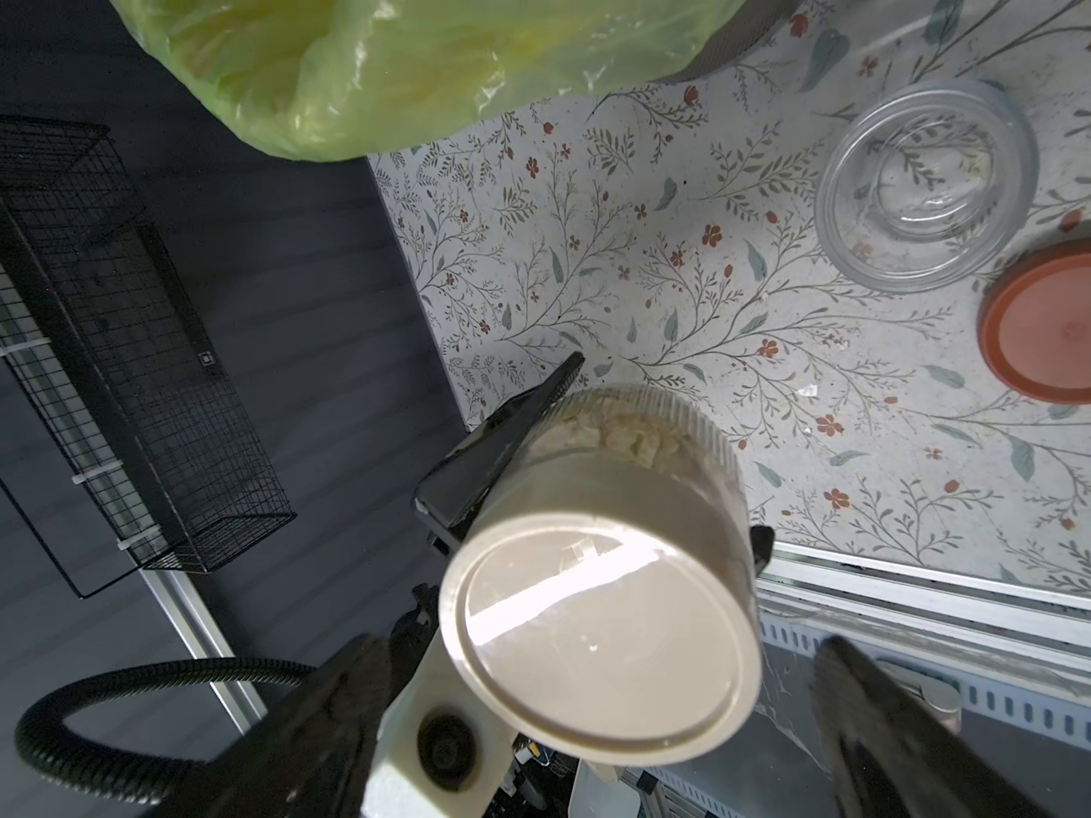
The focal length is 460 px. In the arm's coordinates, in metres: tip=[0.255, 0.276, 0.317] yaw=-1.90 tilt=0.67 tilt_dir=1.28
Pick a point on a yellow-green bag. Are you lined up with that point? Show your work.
Yellow-green bag: at (331, 80)
Where the gripper would land if lowered straight down: (645, 614)
Error right in the picture ≈ -0.106 m
Error up in the picture ≈ 0.102 m
Picture right, in the arm's axes = (cos(yaw), sin(yaw)) = (cos(-1.90), sin(-1.90)) = (-0.323, -0.946)
Picture up, in the arm's axes = (-sin(yaw), cos(yaw)) = (0.946, -0.323)
Move = error right × picture right + error up × picture up = -0.106 × (-0.323, -0.946) + 0.102 × (0.946, -0.323) = (0.131, 0.067) m
Goal = tip + move = (0.255, 0.276) + (0.131, 0.067) = (0.386, 0.343) m
Length of the move = √(0.131² + 0.067²) = 0.147 m
Lined up (within 0.02 m)? 0.147 ≥ 0.02, so no
